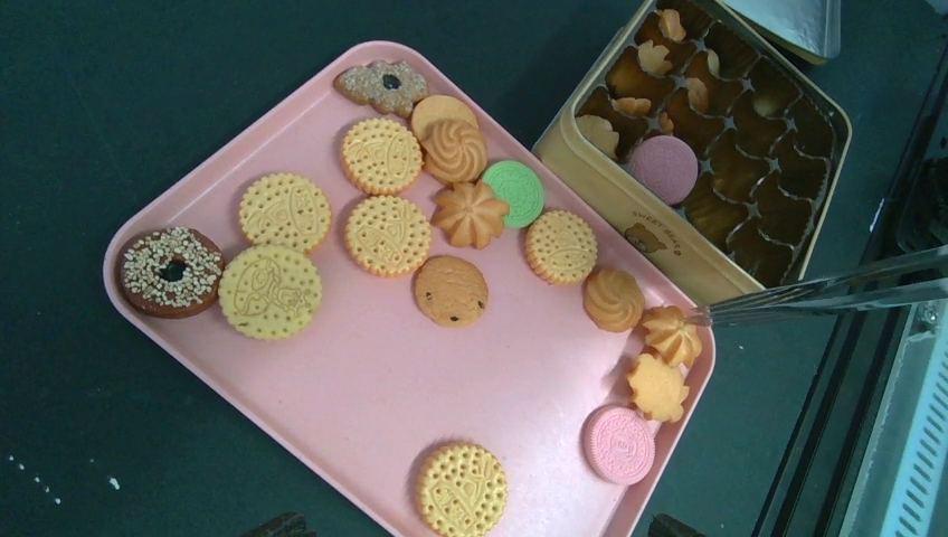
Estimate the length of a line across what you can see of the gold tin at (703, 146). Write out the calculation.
True size ≈ 18.2 cm
Edges: (601, 54), (812, 244)
Size in pixels = √((812 − 601)² + (244 − 54)²) = 284 px
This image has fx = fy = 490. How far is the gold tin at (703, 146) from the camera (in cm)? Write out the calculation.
Distance = focal length × true size ÷ size in pixels = 490 × 18.2 ÷ 284 = 31.4 cm
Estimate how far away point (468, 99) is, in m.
0.307
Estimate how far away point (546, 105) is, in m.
0.343
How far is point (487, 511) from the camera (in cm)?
24.8
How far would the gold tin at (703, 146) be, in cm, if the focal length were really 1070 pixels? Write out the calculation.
Distance = focal length × true size ÷ size in pixels = 1070 × 18.2 ÷ 284 = 68.6 cm
